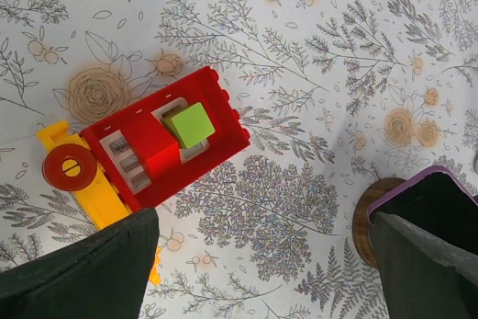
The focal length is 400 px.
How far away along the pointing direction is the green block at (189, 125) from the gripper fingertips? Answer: 12.1 cm
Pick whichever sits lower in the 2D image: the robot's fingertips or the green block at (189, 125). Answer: the robot's fingertips
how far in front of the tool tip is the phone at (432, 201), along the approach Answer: 9.2 cm
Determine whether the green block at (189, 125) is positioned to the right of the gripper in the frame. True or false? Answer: false
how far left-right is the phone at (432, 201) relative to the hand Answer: right: 12.4 cm
